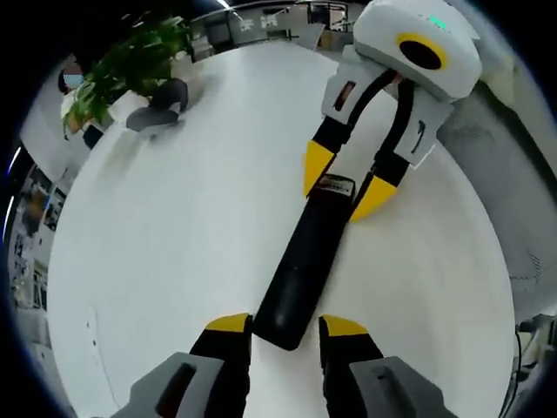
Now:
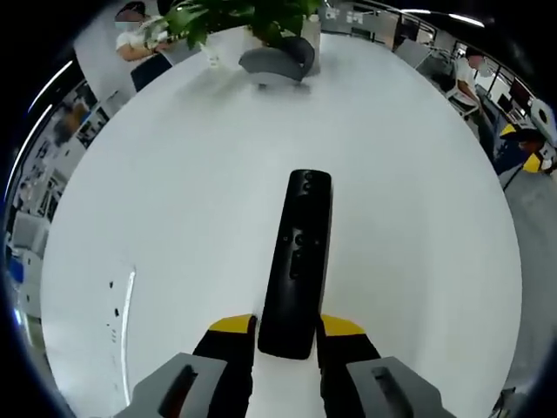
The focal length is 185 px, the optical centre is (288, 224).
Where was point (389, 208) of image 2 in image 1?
[230, 195]
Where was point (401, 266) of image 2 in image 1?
[245, 241]
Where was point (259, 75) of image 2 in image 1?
[145, 130]
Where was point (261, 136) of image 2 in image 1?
[147, 182]
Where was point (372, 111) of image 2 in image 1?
[233, 115]
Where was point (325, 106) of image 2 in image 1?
[192, 133]
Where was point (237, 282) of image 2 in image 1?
[139, 291]
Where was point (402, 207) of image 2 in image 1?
[244, 188]
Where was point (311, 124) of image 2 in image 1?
[178, 155]
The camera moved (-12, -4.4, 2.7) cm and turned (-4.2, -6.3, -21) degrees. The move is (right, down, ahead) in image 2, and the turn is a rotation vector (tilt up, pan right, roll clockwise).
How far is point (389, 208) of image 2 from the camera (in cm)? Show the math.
Same point in image 1: (230, 195)
Lens distortion: too large to triangulate
Estimated depth ≈ 15.8 cm
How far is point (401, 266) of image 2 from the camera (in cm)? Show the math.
Same point in image 1: (245, 241)
Lens distortion: too large to triangulate
Estimated depth ≈ 13.6 cm
